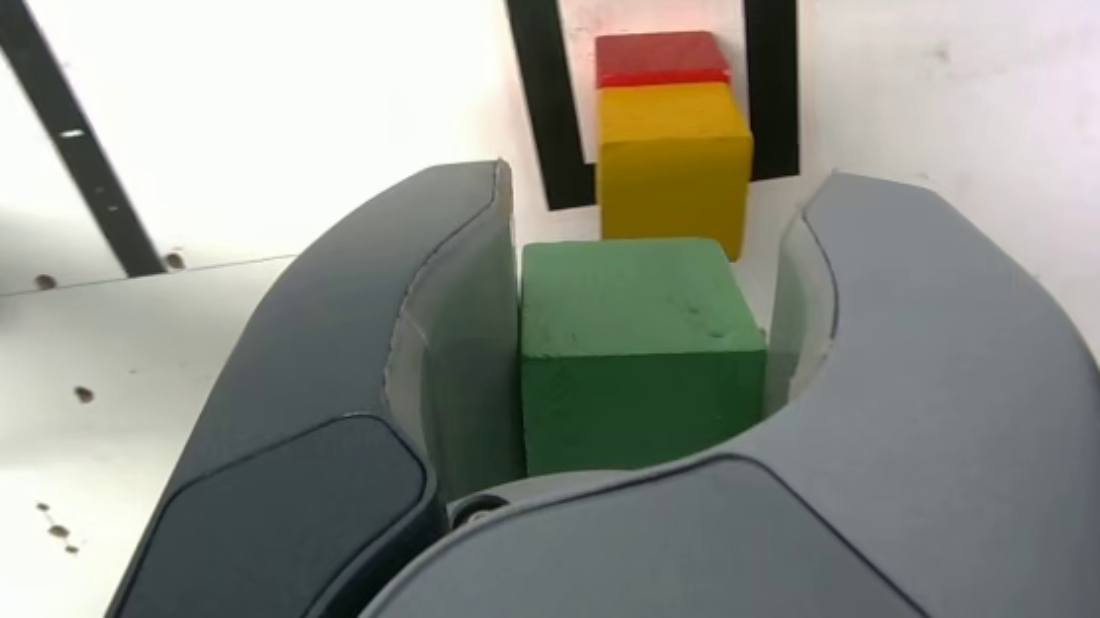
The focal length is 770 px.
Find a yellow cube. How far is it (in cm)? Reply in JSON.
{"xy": [676, 158], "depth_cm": 20.6}
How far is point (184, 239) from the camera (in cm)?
32.6
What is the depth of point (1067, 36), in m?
0.259
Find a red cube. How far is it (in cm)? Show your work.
Pixel: (658, 58)
Endpoints: (594, 61), (726, 55)
Size in the image = sqrt((726 - 594)^2 + (61 - 55)^2) = 132 px
Actual size ≈ 4.2 cm
Distance = focal length * actual size / size in the image = 770 * 4.2 / 132 = 24.5 cm
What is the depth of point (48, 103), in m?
0.297
